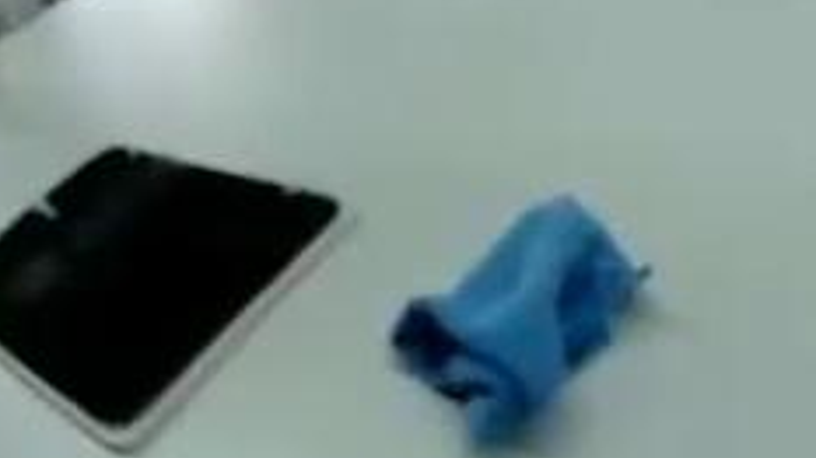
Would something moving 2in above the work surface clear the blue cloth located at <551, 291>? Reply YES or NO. YES.
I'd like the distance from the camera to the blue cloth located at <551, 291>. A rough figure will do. 10in.
